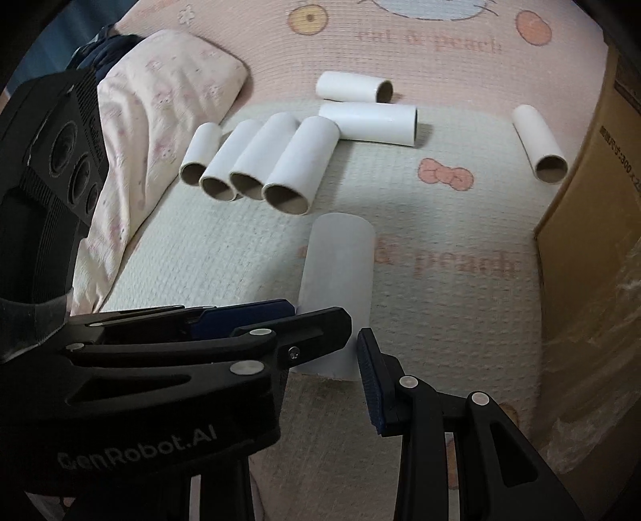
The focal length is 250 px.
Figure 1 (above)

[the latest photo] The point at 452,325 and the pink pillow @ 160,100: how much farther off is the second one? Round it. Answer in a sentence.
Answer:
The pink pillow @ 160,100 is 4 inches farther back.
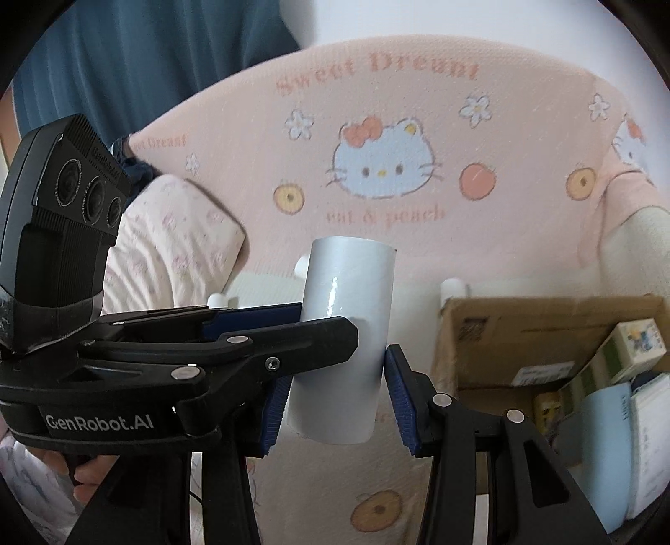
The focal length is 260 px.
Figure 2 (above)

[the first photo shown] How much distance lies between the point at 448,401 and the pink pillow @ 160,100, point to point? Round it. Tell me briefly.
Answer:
Close to 18 inches.
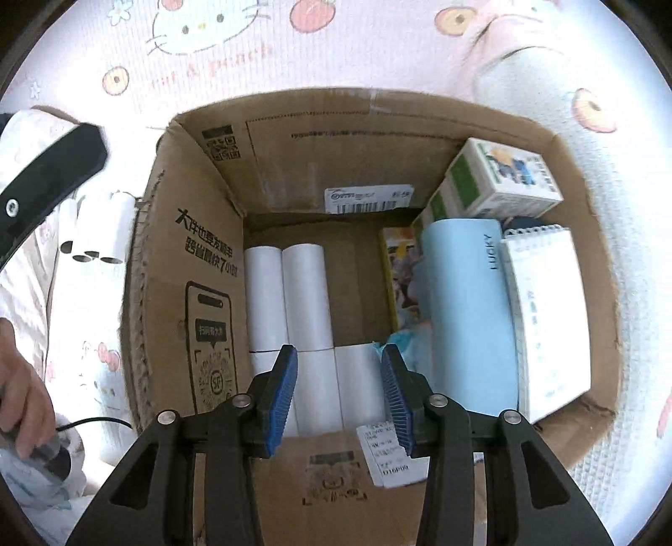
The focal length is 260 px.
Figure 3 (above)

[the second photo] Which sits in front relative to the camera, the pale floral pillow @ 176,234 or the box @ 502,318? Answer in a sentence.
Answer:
The box is nearer.
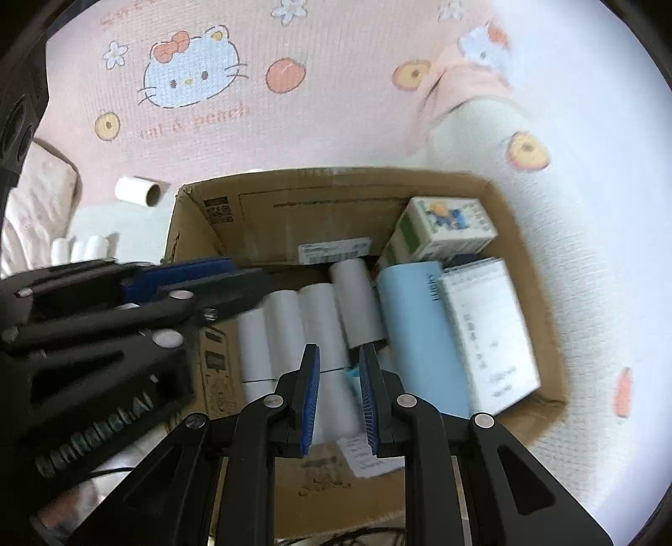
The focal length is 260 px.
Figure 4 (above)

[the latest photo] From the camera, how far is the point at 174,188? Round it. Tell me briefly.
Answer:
Approximately 14 inches.
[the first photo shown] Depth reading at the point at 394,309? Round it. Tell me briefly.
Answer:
Maybe 6 inches.
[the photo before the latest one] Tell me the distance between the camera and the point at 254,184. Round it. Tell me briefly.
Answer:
Somewhere near 8 inches.
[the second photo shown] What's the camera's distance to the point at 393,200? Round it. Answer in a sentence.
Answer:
The camera is 18 inches from the point at 393,200.
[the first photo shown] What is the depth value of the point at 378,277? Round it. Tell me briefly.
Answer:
About 6 inches from the camera.
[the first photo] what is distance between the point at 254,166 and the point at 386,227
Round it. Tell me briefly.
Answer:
Roughly 5 inches in a straight line.
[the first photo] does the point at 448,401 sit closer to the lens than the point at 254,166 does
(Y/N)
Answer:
Y.
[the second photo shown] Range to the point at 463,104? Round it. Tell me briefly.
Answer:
Maybe 13 inches.
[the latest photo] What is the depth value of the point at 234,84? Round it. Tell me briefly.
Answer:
About 12 inches.
